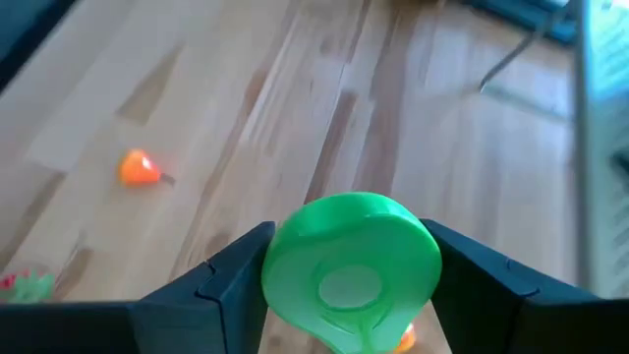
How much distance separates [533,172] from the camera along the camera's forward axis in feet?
1.326

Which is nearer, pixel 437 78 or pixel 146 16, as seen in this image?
pixel 146 16

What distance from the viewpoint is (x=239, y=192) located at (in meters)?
0.320

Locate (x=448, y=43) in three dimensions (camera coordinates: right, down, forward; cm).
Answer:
(18.2, -18.9, 44.9)

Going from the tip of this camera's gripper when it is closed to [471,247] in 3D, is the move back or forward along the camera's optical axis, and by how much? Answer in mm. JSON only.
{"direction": "back", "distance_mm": 27}

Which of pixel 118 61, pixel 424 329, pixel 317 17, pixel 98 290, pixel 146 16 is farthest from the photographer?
pixel 317 17

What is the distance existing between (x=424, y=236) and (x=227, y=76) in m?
0.336

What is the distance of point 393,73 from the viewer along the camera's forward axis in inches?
16.19

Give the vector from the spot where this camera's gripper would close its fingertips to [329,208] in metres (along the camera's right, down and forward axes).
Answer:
(-0.008, -0.010, -0.026)

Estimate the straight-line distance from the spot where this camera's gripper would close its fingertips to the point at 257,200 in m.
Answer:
0.224

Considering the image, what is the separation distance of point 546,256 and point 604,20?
0.249 m

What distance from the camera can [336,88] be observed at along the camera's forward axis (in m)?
0.385

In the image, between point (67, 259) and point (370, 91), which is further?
point (370, 91)

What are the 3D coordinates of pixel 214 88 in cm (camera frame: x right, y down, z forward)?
(-11.8, -9.8, 35.2)

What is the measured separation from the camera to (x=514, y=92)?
44.2cm

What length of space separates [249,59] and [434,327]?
35.6 centimetres

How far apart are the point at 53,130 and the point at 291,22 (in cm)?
28.7

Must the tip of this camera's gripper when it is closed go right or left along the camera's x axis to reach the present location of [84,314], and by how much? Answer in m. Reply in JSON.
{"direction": "left", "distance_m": 0.036}

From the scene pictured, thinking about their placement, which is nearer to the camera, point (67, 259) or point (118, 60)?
point (67, 259)

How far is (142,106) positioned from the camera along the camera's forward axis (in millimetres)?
328

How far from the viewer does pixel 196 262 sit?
290mm

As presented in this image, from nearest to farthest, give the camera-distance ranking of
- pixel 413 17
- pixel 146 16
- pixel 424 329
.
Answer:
pixel 424 329, pixel 146 16, pixel 413 17

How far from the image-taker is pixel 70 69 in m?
0.324

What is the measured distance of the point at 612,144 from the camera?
237 millimetres

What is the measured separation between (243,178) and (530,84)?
1.397 feet

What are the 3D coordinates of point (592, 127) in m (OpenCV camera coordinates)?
(0.207, -0.037, 0.239)
